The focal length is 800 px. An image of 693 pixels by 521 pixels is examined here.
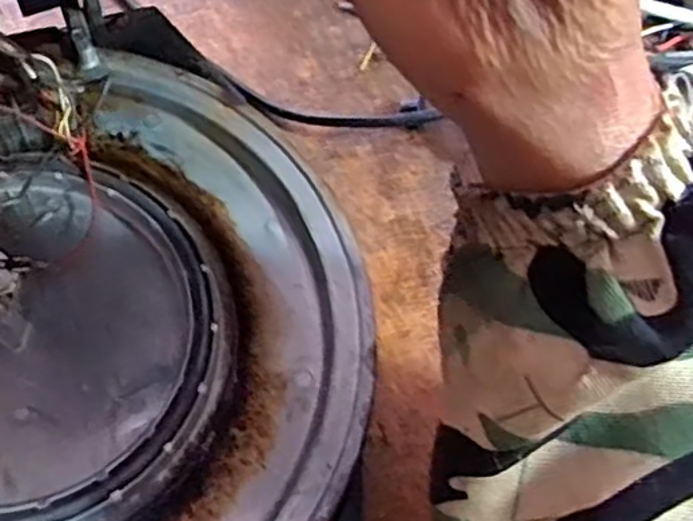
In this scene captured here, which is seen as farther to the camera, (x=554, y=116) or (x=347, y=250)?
(x=347, y=250)

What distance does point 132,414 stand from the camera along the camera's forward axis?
0.32 meters

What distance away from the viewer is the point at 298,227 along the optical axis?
36.9cm

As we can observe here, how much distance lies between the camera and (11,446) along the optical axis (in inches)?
12.21

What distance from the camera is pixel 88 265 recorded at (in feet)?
1.18

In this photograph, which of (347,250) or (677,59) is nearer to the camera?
(347,250)

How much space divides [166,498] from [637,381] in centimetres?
18.3

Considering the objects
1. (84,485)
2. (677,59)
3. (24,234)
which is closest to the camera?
(84,485)

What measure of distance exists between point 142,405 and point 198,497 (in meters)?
0.05

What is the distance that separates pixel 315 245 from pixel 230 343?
6.0cm

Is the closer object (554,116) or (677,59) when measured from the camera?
(554,116)

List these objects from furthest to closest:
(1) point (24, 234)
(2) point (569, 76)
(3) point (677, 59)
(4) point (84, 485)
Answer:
(3) point (677, 59)
(1) point (24, 234)
(4) point (84, 485)
(2) point (569, 76)

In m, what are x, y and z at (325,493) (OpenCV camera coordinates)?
(-0.009, 0.090, 0.304)

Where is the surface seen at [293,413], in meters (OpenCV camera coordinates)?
(-0.023, 0.064, 0.331)

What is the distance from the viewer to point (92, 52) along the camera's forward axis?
39.6 cm

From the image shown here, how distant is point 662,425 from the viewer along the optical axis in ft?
0.72

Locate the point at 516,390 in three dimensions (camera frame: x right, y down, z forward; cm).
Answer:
(4.2, 3.3, 20.8)

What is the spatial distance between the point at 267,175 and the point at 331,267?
0.06 m

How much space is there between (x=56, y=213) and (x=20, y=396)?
9.0 cm

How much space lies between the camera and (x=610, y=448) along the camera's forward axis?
8.88 inches

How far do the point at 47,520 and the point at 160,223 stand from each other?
0.14 metres

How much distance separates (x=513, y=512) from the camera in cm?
23.8

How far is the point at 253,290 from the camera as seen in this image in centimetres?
35.7
